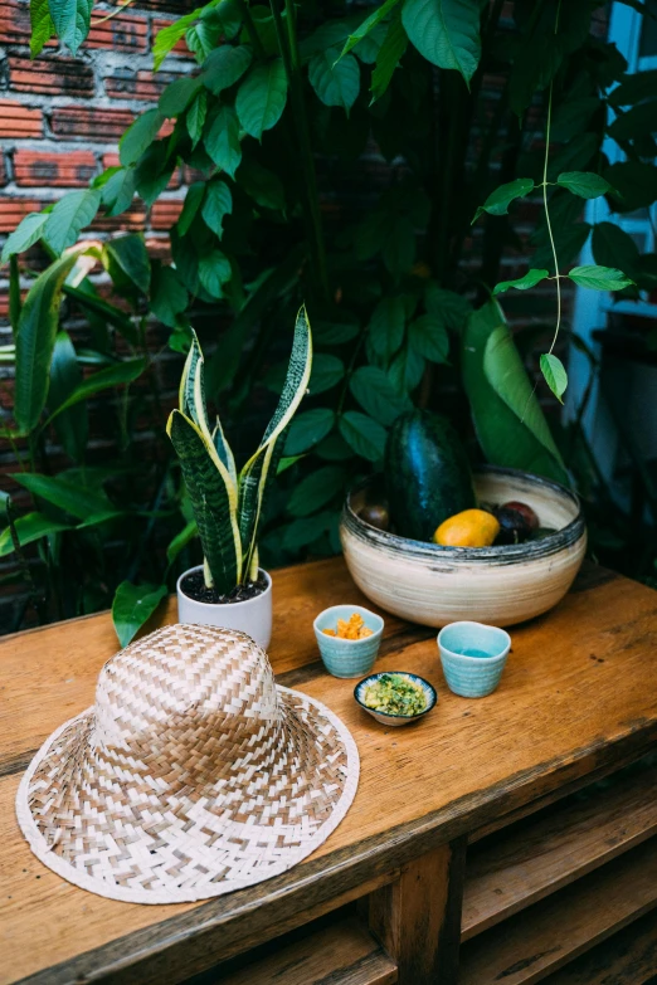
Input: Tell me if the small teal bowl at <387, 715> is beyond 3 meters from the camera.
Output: no
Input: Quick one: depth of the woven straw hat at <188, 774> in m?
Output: about 1.06 meters
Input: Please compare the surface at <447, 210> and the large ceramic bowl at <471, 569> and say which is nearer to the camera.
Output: the large ceramic bowl at <471, 569>
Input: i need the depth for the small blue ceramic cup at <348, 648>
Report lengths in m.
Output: about 1.28 meters
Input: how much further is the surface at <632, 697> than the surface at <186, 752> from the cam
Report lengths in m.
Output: about 0.21 meters
